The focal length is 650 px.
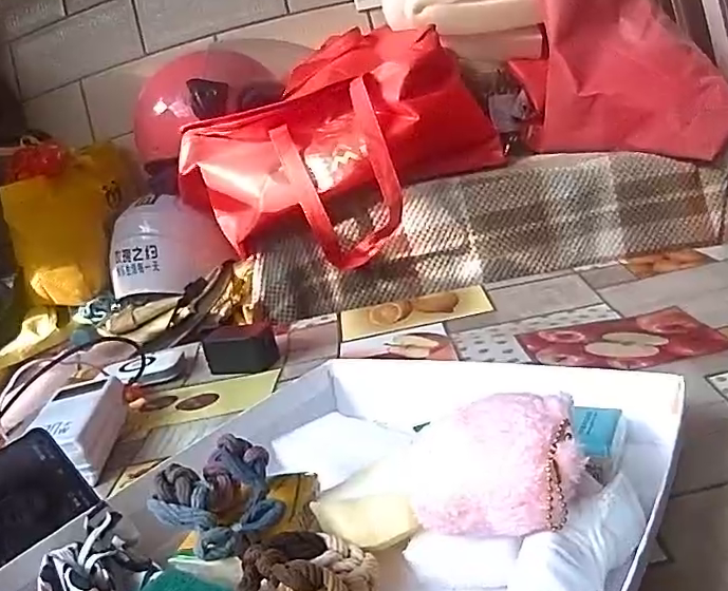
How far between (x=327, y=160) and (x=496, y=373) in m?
0.478

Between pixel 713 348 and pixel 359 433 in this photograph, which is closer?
pixel 359 433

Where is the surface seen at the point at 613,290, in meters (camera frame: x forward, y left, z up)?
(0.620, -0.249, 0.013)

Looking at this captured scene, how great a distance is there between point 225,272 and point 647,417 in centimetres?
72.4

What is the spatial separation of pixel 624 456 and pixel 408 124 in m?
0.541

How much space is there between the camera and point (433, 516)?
0.232 m

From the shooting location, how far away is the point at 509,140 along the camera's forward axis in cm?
94.8

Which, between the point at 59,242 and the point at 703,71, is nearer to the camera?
the point at 703,71

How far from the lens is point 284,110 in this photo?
82.4 cm

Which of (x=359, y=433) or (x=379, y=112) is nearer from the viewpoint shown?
(x=359, y=433)

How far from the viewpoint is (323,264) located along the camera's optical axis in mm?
843

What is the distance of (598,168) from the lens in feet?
2.559

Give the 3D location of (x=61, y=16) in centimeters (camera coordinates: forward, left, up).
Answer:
(108.6, 55.3, 57.0)

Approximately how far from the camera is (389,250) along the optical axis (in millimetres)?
838

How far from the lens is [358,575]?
23.6 centimetres

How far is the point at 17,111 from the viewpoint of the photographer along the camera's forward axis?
43.56 inches

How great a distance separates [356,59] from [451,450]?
70.5 cm

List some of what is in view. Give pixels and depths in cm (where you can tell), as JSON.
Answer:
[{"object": "white tray", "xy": [658, 472]}, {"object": "pink plush", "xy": [491, 462], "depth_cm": 22.1}]
